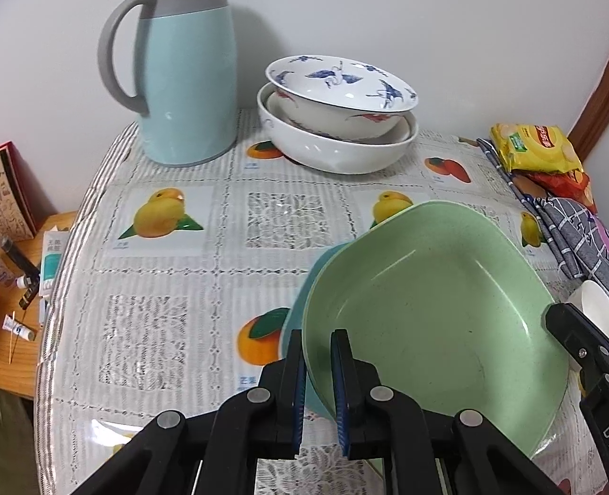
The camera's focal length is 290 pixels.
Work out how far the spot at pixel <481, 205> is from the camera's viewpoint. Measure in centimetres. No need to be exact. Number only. 35
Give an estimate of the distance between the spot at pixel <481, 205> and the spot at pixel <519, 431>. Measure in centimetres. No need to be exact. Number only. 31
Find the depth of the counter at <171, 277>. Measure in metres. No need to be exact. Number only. 0.23
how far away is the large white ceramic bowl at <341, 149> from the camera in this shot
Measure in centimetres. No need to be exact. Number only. 27
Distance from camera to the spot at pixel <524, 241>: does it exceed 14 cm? Yep
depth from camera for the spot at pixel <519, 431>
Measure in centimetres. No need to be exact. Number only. 11
